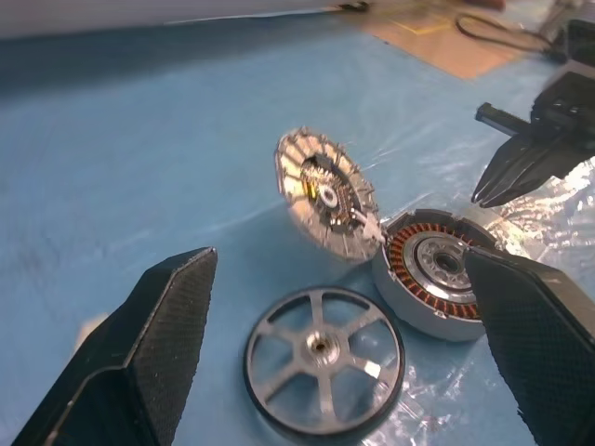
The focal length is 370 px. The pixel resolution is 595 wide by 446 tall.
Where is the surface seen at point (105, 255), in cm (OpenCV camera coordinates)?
(-13.6, 2.2, 25.4)

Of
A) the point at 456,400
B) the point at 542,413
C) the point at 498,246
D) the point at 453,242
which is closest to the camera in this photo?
the point at 542,413

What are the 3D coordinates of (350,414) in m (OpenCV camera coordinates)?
(0.028, 0.105, 0.201)

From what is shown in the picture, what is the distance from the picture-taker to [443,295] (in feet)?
0.736

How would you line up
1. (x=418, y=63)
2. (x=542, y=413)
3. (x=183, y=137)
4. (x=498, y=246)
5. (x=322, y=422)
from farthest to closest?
(x=418, y=63), (x=183, y=137), (x=498, y=246), (x=322, y=422), (x=542, y=413)

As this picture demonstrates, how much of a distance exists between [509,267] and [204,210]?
25.0 centimetres

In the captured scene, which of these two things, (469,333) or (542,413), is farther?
(469,333)

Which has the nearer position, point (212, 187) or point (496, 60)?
point (212, 187)

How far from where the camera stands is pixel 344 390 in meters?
0.211

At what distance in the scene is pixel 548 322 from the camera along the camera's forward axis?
0.069 meters

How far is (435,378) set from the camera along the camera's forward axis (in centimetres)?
22.4

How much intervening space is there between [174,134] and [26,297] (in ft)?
0.666

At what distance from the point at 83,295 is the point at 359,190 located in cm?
19.2

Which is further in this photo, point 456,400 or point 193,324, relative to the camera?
point 456,400

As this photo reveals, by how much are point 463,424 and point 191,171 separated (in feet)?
0.915

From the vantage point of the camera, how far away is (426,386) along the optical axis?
21.9cm

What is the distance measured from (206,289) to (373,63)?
55.3 centimetres

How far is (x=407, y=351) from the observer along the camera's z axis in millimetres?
233

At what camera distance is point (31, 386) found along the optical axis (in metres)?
0.190

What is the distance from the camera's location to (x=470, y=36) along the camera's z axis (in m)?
0.716

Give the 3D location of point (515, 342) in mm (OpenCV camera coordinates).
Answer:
(47, 25, 79)

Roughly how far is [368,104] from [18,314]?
412mm

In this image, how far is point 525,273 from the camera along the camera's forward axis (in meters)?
0.076
